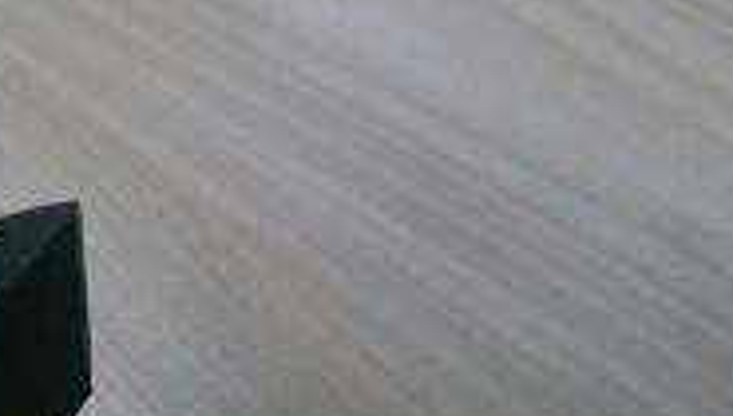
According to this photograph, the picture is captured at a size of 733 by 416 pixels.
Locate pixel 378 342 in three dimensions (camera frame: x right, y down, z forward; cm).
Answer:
(0.2, 2.0, 12.8)

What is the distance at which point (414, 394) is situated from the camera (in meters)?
0.12

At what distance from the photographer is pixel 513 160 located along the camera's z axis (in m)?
0.14

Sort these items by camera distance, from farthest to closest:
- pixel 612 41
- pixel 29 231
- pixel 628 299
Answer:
1. pixel 612 41
2. pixel 628 299
3. pixel 29 231

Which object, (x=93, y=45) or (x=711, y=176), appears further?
(x=93, y=45)

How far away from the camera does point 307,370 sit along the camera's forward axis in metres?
0.13

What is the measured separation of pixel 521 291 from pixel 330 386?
0.03m

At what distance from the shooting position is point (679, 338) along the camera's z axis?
12.4 centimetres

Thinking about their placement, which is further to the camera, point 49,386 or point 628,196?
point 628,196

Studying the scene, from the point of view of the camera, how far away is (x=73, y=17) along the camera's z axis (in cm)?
16.5

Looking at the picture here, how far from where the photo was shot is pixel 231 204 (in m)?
0.14

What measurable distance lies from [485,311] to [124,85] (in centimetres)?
7.7

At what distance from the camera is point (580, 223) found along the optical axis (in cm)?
13.4

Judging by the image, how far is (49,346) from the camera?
8.4cm

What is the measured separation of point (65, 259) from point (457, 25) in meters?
0.09

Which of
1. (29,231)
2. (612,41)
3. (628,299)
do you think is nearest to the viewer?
(29,231)

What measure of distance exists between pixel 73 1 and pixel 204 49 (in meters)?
0.03

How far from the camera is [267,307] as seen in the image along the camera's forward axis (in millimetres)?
132

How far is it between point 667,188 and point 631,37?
0.098ft

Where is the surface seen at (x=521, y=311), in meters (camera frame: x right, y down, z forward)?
(0.023, 0.015, 0.128)

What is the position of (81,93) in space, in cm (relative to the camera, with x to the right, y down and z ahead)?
(-5.2, -2.1, 15.6)

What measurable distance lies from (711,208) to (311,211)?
6.2 centimetres
